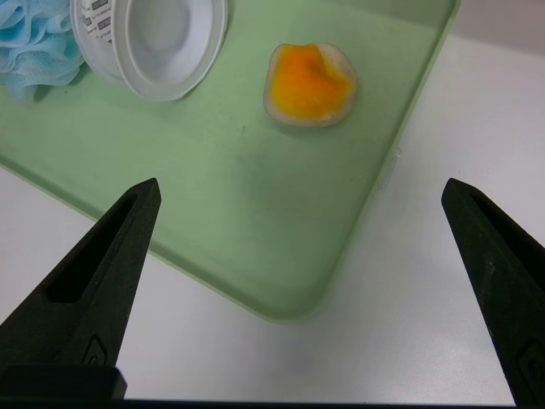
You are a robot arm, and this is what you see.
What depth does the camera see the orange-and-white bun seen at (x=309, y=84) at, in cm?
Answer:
Approximately 22.8 centimetres.
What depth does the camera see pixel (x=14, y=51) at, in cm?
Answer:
Approximately 27.5 centimetres.
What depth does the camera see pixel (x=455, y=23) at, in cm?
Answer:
Approximately 25.1 centimetres.
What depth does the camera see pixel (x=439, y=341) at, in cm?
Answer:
Approximately 22.3 centimetres.
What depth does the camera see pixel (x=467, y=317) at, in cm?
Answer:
Approximately 22.1 centimetres.
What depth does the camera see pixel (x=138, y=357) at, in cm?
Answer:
Approximately 27.6 centimetres.
